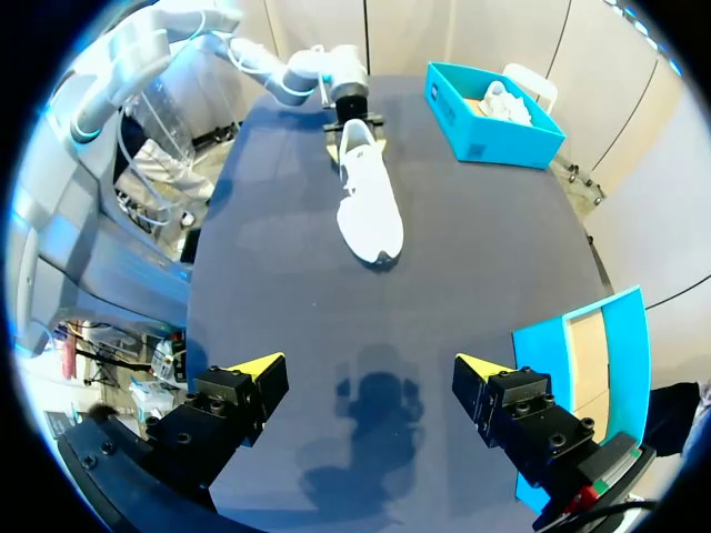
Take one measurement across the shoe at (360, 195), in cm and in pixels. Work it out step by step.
Real span ≈ 8.9 cm
Edges: (341, 201), (391, 186)
Span in pixels = √((391 − 341)² + (201 − 186)²) = 52 px
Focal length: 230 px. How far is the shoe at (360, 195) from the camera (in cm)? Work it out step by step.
Depth = focal length × real span ÷ span in pixels = 230 × 8.9 ÷ 52 = 39.4 cm
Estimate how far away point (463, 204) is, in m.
0.452
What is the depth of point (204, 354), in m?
0.358
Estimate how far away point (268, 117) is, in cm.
61.7
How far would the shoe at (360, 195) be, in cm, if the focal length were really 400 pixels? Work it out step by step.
Depth = focal length × real span ÷ span in pixels = 400 × 8.9 ÷ 52 = 68.5 cm
